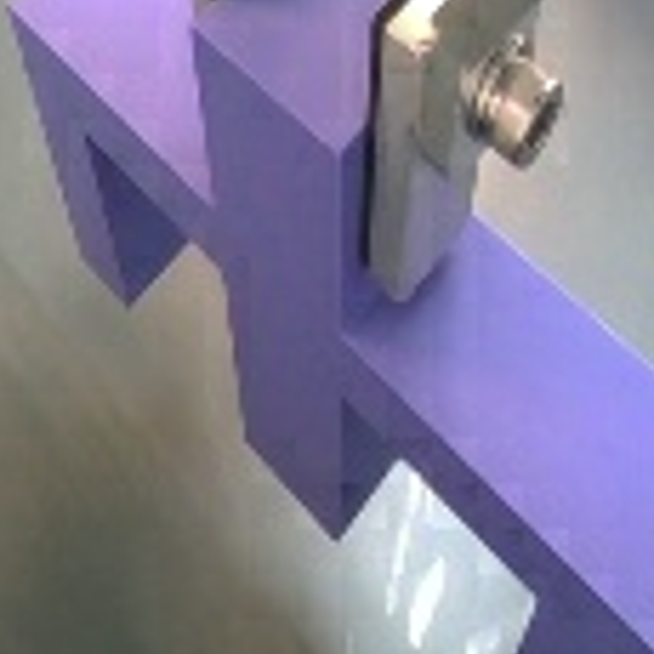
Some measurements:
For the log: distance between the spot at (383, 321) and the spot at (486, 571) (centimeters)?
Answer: 15.2
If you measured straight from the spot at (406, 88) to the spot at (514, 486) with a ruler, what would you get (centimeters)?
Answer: 4.9
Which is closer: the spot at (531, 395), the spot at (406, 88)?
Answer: spot at (406, 88)
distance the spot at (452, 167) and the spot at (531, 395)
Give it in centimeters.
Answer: 3.4
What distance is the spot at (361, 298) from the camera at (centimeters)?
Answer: 14.5
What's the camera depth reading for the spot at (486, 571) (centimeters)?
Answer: 28.1
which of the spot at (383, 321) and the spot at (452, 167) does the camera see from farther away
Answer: spot at (383, 321)
